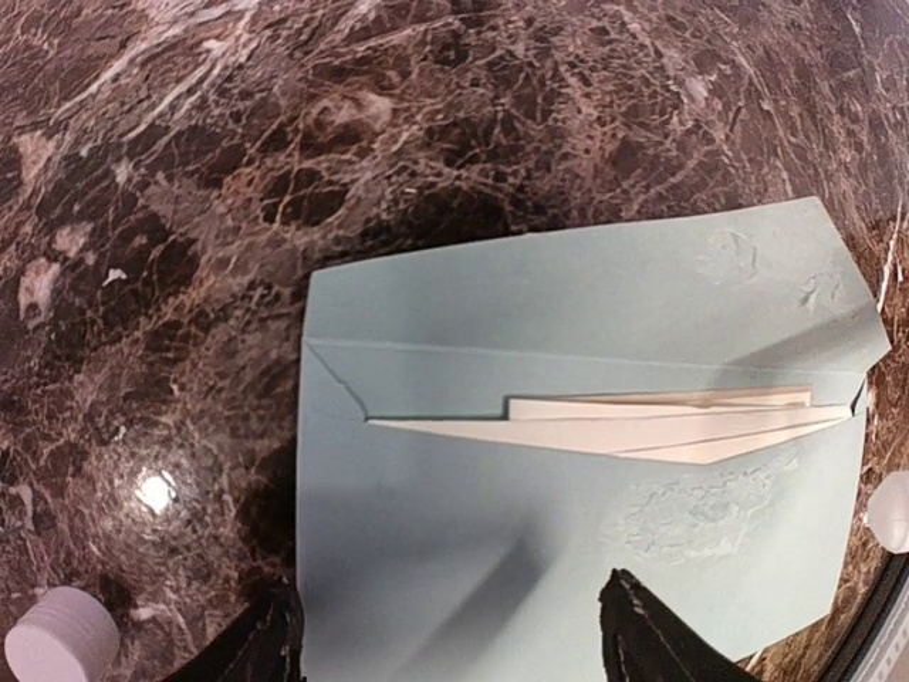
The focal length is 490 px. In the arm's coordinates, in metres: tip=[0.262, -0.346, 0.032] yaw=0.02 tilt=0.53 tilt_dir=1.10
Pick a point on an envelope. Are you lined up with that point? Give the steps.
Envelope: at (456, 557)
Going straight down, the gripper lands at: (436, 573)
Offset right in the image ≈ 0.005 m
Offset up in the image ≈ 0.004 m
Image right, in the arm's axes = (cos(yaw), sin(yaw)) = (cos(0.02), sin(0.02)) = (1.000, 0.020)
Image up, in the arm's axes = (-sin(yaw), cos(yaw)) = (-0.020, 1.000)
Move = offset right × image right + offset up × image up = 0.005 × (1.000, 0.020) + 0.004 × (-0.020, 1.000) = (0.005, 0.004) m
Target = tip + move = (0.262, -0.346) + (0.005, 0.004) = (0.267, -0.342) m
Distance to move = √(0.005² + 0.004²) = 0.006 m
Lined up (within 0.02 m)? 0.006 < 0.02, so yes
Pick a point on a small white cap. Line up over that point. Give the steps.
Small white cap: at (64, 640)
Going straight down, the gripper lands at: (436, 573)
Offset right in the image ≈ -0.087 m
Offset up in the image ≈ -0.009 m
Image right, in the arm's axes = (cos(yaw), sin(yaw)) = (cos(0.02), sin(0.02)) = (1.000, 0.020)
Image up, in the arm's axes = (-sin(yaw), cos(yaw)) = (-0.020, 1.000)
Move = offset right × image right + offset up × image up = -0.087 × (1.000, 0.020) + (-0.009) × (-0.020, 1.000) = (-0.087, -0.011) m
Target = tip + move = (0.262, -0.346) + (-0.087, -0.011) = (0.175, -0.357) m
Distance to move = √((-0.087)² + (-0.011)²) = 0.088 m
Lined up already (within 0.02 m)? 0.088 ≥ 0.02, so no
